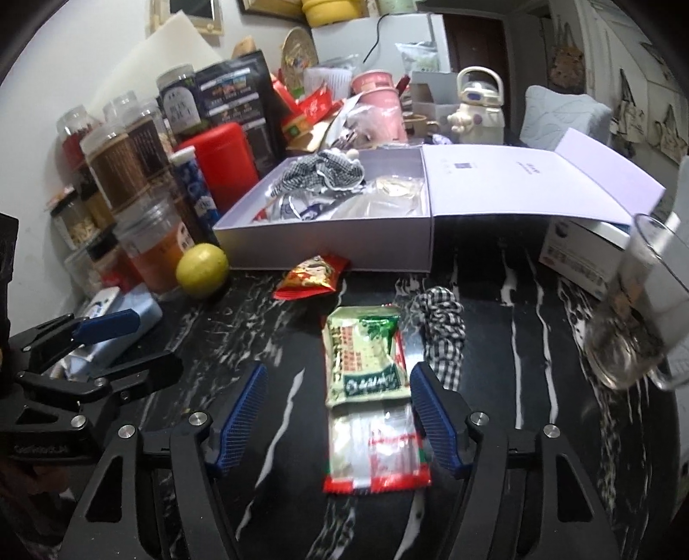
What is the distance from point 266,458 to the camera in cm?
14.4

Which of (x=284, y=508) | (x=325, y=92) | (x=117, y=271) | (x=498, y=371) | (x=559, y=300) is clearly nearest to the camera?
(x=284, y=508)

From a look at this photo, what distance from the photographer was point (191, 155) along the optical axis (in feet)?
0.83

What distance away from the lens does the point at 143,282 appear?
0.900 feet

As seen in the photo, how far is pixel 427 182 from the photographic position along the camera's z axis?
0.24 metres

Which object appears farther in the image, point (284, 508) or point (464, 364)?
point (464, 364)

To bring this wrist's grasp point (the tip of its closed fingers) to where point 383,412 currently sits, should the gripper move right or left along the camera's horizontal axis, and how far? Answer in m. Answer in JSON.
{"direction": "right", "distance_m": 0.025}

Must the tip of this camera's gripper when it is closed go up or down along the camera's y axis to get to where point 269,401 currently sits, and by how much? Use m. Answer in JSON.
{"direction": "down", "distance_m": 0.040}

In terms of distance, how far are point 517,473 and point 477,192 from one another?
0.22 meters

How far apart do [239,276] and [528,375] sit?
292mm

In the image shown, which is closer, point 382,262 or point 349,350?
point 349,350

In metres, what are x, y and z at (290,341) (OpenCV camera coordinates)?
(-0.039, 0.038, 0.210)

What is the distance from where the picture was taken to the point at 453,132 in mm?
428

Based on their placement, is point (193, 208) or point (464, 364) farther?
point (193, 208)

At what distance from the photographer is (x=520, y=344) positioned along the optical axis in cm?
16.4

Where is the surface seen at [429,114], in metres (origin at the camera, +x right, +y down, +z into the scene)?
(0.201, -0.397, 0.466)

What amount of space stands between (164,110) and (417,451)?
1.541 ft

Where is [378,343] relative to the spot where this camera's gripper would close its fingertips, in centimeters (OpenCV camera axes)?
(2.4, -0.4, 4.0)

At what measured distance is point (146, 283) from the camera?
262mm

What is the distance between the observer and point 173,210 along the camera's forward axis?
0.25 meters

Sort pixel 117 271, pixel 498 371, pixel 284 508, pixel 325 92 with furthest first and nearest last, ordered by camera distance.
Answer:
1. pixel 325 92
2. pixel 117 271
3. pixel 498 371
4. pixel 284 508

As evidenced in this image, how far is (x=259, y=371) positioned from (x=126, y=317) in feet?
0.45

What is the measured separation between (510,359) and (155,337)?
0.34 m

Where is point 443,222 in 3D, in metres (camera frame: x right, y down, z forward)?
(0.125, -0.086, 0.292)

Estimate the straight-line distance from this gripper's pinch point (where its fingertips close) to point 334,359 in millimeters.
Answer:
37

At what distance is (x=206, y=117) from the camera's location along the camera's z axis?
0.918 feet

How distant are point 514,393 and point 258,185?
36.8cm
